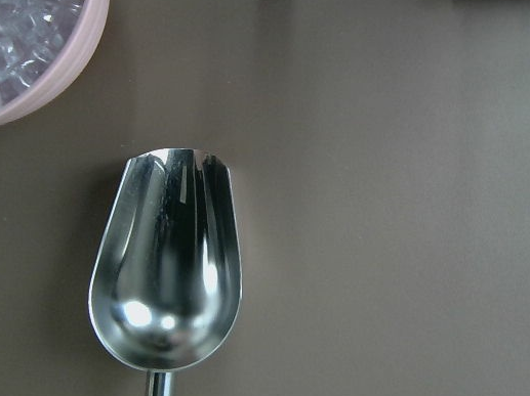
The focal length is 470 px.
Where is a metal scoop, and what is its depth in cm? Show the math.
Pixel: (165, 289)
Endpoints: (89, 292), (240, 292)
Size in the image = 240 - 89 = 151 px
True size ~ 9.7 cm
Depth = focal length * true size / size in the image = 470 * 9.7 / 151 = 30.2 cm
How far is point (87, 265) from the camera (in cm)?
34.3
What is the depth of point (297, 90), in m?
0.346
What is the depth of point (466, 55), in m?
0.348
